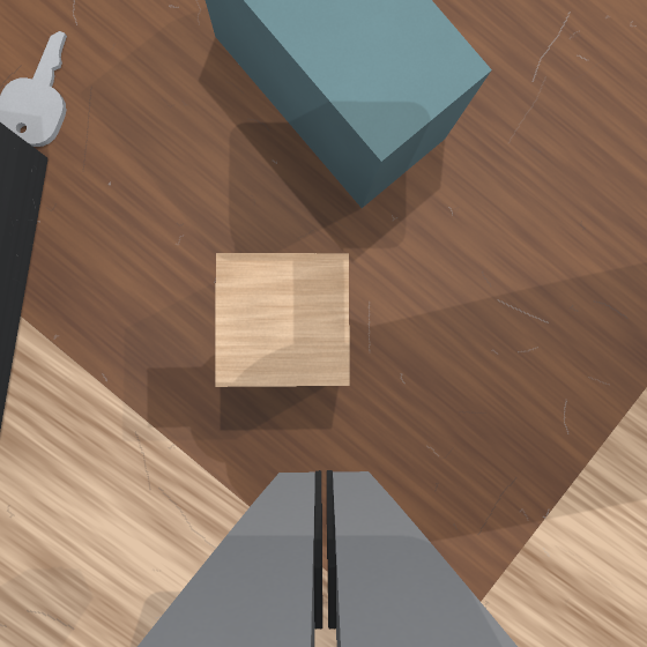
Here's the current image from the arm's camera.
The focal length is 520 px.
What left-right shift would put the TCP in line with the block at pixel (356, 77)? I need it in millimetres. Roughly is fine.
10 mm to the right
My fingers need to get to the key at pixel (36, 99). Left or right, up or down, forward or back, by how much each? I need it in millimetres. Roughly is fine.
109 mm to the left / 89 mm up / 122 mm forward
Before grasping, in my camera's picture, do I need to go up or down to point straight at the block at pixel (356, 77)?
Up
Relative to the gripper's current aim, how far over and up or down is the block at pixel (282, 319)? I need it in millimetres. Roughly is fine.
12 mm to the left / 21 mm up
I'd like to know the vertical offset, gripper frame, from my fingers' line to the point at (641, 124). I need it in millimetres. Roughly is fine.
82 mm up
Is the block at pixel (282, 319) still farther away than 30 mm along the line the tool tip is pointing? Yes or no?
Yes
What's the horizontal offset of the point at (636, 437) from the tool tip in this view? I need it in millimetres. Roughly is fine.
123 mm to the right
